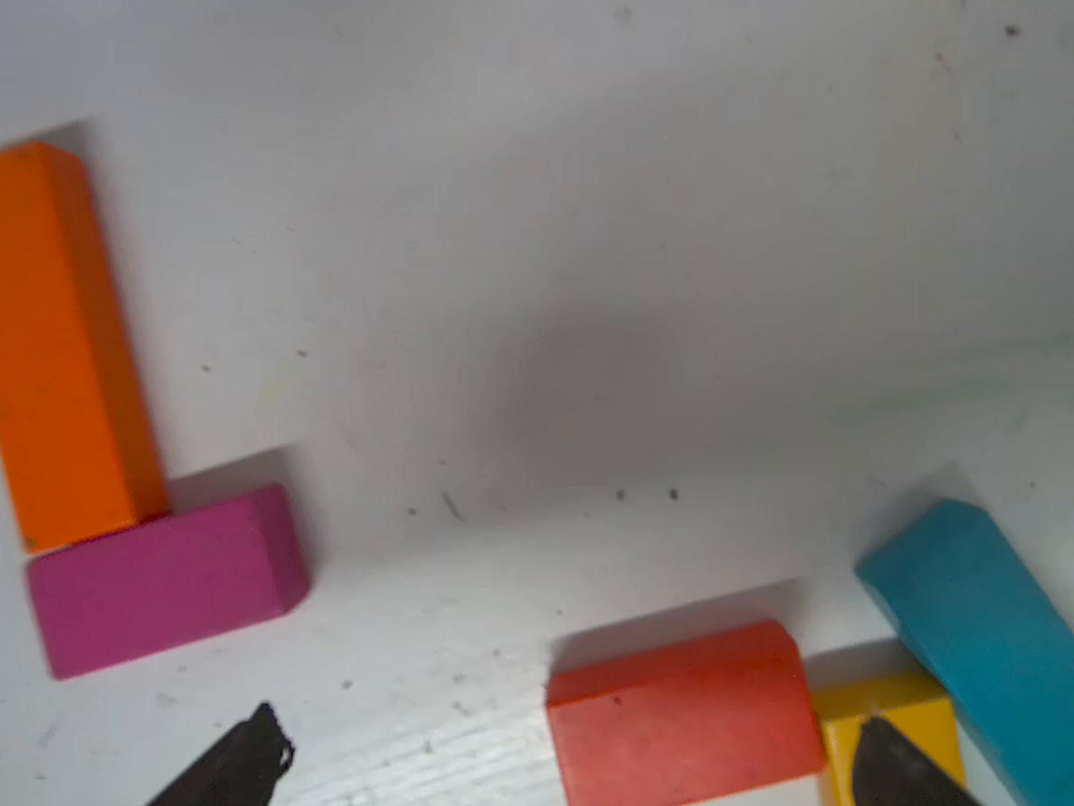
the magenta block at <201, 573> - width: 2.8 cm.
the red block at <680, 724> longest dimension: 5.8 cm.
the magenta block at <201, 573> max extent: 6.3 cm.
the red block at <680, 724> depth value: 13.9 cm.
